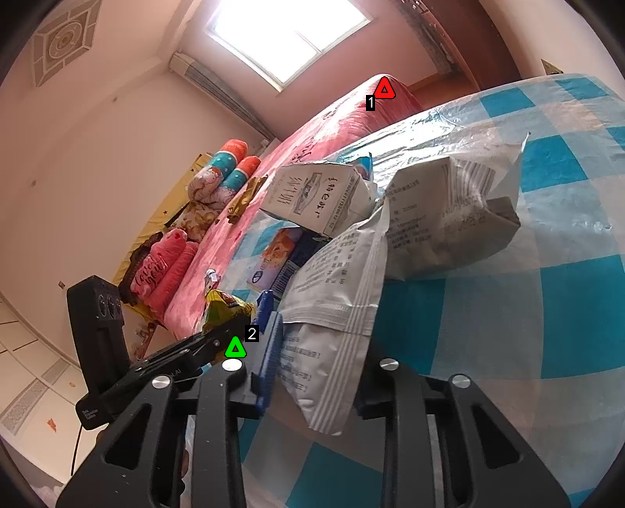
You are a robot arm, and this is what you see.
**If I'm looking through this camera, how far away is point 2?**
18.7 cm.

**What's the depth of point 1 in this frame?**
103.3 cm.

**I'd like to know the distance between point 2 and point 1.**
139.3 cm.

